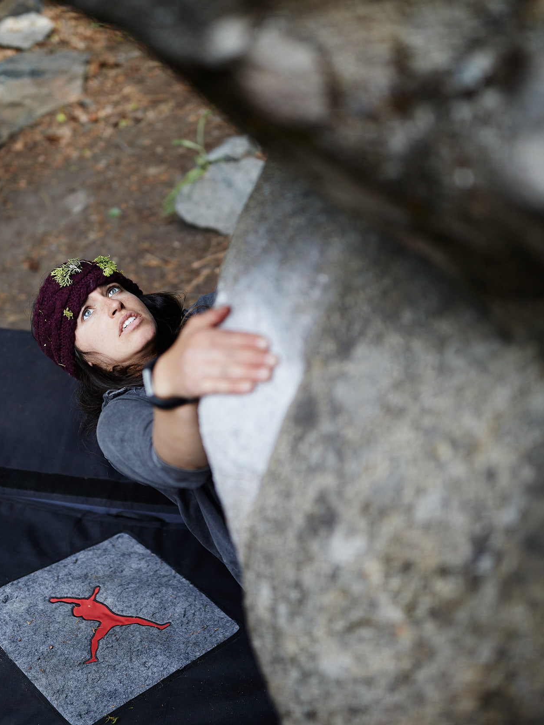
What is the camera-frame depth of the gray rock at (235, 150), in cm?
492.6
